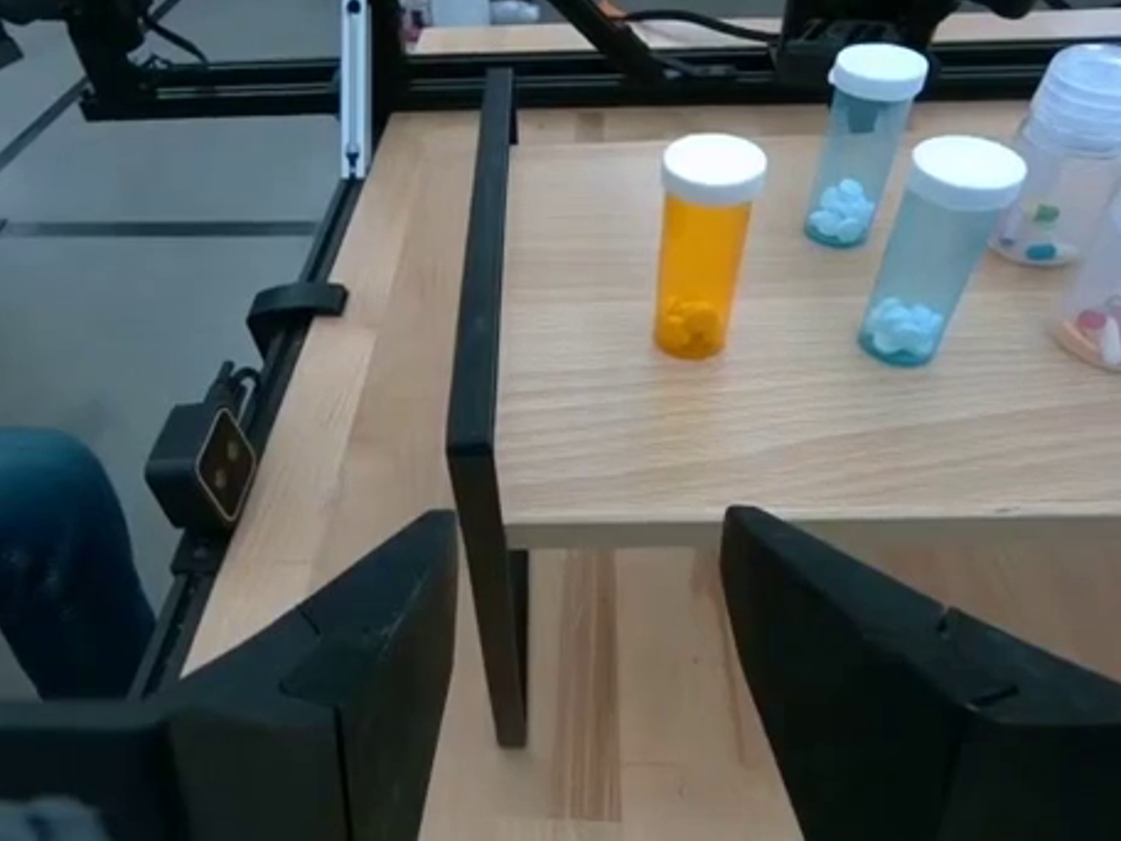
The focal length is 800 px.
Operator: Suppose a robot labels objects in order along a horizontal pass, and the small orange bottle located at column 714, row 163 gets a later label than the small white-capped bottle located at column 1107, row 87. Did it start at the right or left?
Robot: right
Operator: Suppose the small white-capped bottle located at column 1107, row 87 stays put and the small orange bottle located at column 714, row 163 gets nudged toward it. Seen from the camera, does the small orange bottle located at column 714, row 163 slide right or left?
Robot: right
